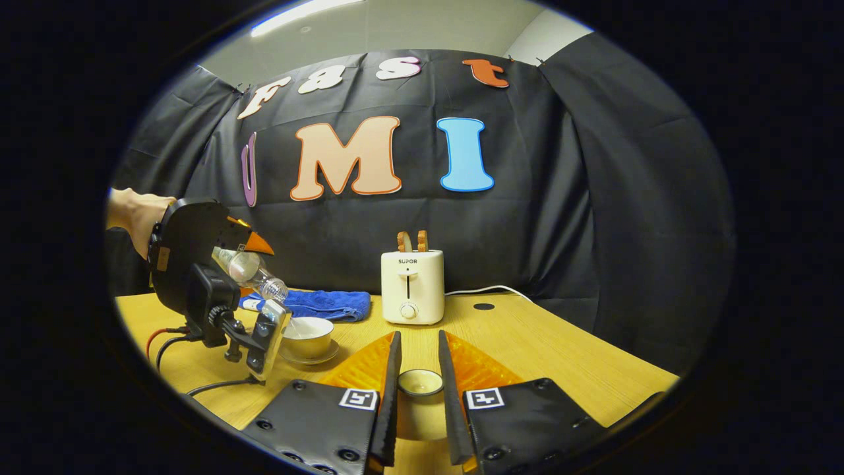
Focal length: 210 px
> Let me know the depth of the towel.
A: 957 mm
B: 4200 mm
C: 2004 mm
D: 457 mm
D
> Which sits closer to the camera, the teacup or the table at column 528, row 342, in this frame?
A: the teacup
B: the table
A
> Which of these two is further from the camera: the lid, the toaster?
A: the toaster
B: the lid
A
